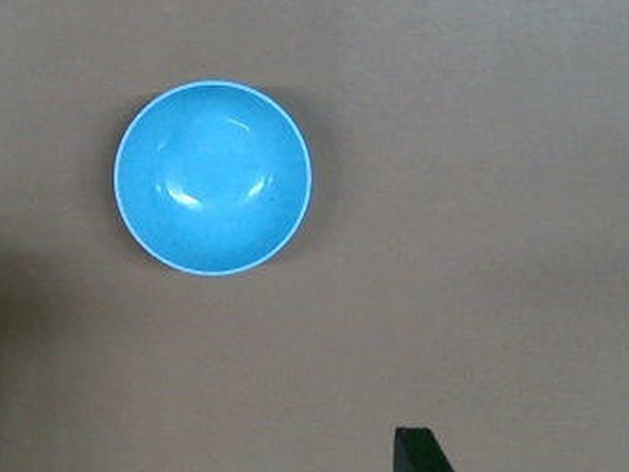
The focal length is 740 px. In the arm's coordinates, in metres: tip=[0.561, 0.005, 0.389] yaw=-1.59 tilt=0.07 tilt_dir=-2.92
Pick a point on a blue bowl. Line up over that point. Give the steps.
Blue bowl: pixel (213, 176)
Spot straight below the gripper: (203, 169)
Gap right in the image ≈ 0.007 m
Gap up in the image ≈ -0.005 m
Image right, in the arm's axes = (cos(yaw), sin(yaw)) = (cos(-1.59), sin(-1.59)) = (-0.019, -1.000)
Image up, in the arm's axes = (-sin(yaw), cos(yaw)) = (1.000, -0.019)
Move = gap right × image right + gap up × image up = 0.007 × (-0.019, -1.000) + (-0.005) × (1.000, -0.019) = (-0.005, -0.007) m
Goal = tip + move = (0.561, 0.005) + (-0.005, -0.007) = (0.556, -0.002) m
Distance to move = √((-0.005)² + (-0.007)²) = 0.009 m
Lined up before moving (within 0.02 m)? 0.009 < 0.02, so yes
